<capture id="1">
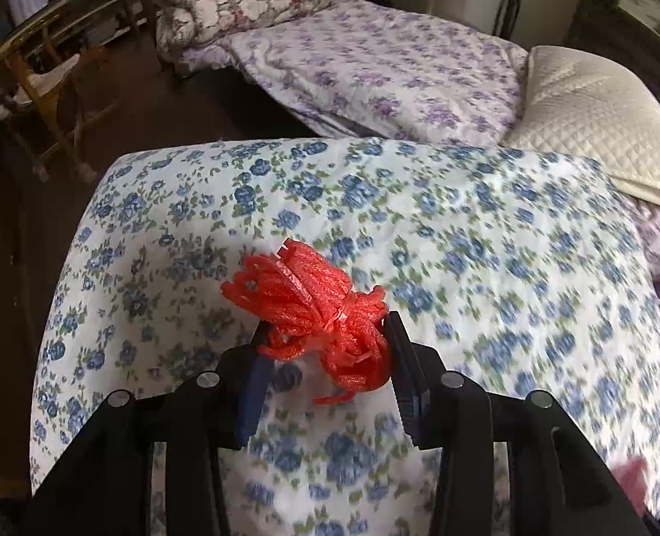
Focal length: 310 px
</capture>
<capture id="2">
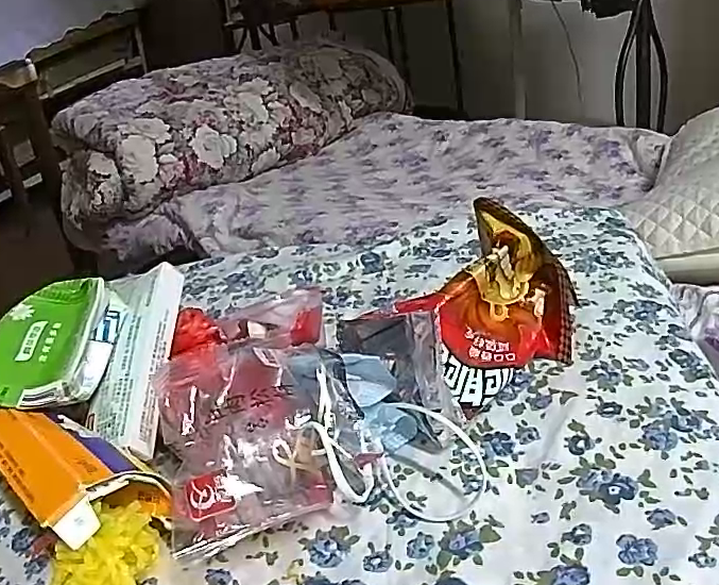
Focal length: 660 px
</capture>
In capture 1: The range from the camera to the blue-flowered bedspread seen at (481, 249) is 6.9 inches.
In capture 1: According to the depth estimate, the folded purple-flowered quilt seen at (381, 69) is 21.6 inches from the camera.
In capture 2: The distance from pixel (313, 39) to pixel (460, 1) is 16.6 inches.
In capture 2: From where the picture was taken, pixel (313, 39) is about 69.2 inches away.
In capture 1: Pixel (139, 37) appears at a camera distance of 61.4 inches.
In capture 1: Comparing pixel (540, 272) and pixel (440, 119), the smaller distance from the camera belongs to pixel (540, 272).
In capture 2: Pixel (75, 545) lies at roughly 7.7 inches from the camera.
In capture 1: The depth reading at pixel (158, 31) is 31.5 inches.
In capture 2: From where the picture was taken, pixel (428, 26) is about 73.2 inches away.
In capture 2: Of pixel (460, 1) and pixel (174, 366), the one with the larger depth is pixel (460, 1).
